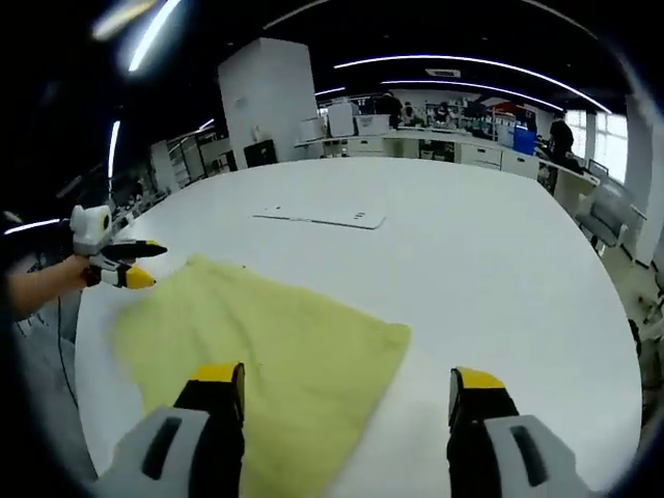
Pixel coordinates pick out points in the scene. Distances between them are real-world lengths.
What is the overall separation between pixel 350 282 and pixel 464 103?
251.84 inches

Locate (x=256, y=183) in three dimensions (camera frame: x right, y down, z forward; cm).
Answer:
(-33.3, -32.7, 75.9)

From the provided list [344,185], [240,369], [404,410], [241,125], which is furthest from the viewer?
[241,125]

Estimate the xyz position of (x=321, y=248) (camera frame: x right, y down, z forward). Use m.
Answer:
(-0.030, -0.027, 0.308)

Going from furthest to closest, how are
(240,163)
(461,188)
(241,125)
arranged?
(240,163) > (241,125) > (461,188)

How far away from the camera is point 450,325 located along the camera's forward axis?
0.18m

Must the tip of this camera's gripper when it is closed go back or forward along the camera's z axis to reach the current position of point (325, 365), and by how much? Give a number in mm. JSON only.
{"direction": "forward", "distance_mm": 32}

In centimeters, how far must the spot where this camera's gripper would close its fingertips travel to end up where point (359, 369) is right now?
3.5

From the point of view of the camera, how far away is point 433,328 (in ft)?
0.59

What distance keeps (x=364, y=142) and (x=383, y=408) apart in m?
2.24

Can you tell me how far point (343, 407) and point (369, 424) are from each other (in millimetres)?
23

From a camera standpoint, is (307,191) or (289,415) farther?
(307,191)

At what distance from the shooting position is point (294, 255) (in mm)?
301

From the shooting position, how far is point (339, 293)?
0.759 feet

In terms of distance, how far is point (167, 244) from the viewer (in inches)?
17.27

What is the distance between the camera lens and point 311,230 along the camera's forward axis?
35.6cm

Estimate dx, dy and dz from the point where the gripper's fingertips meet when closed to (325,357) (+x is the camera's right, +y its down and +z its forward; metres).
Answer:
(-0.025, 0.018, 0.039)

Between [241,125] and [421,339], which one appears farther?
[241,125]

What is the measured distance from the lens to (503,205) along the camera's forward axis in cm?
36.9

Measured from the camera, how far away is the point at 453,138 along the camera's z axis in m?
1.80

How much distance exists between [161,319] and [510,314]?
1.381ft

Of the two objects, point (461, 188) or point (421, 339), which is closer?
point (421, 339)

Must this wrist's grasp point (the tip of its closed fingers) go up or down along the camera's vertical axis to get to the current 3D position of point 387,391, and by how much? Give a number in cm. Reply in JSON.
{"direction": "down", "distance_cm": 3.6}

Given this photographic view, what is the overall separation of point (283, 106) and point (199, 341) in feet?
9.87

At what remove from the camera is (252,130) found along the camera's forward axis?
7.181ft

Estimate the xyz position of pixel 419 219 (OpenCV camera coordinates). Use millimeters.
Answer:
(129, -80, 345)

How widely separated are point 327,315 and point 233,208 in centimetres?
49.4
